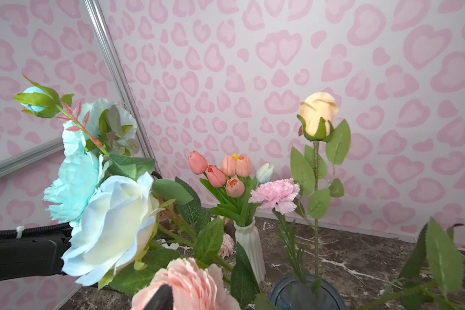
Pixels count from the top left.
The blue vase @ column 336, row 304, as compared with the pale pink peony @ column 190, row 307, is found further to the right in the image.
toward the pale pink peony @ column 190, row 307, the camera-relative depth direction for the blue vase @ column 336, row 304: closer
